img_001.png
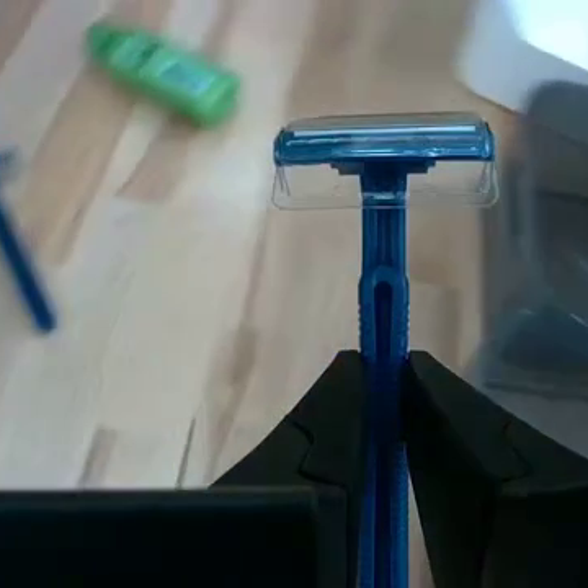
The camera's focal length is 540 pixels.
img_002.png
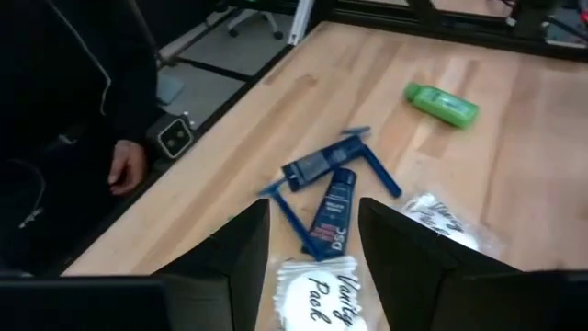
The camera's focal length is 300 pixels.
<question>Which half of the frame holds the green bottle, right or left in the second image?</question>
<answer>right</answer>
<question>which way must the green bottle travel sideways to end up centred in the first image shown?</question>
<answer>right</answer>
